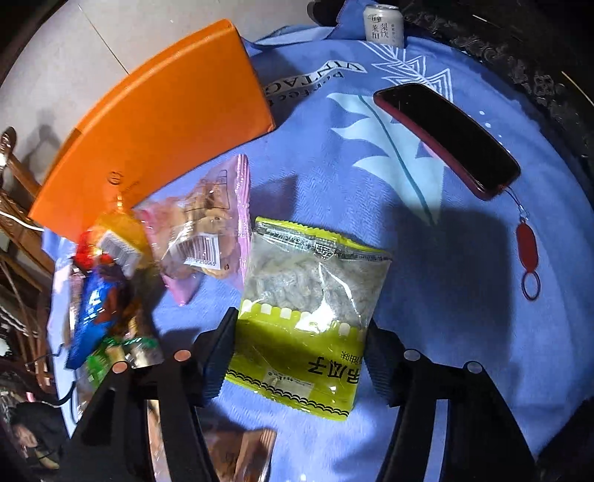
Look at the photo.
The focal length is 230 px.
the surface at (141, 134) camera distance	0.149 m
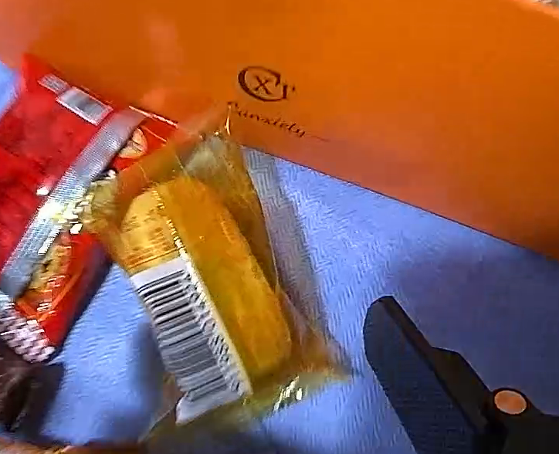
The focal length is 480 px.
the surface at (352, 355) camera distance	0.179 m
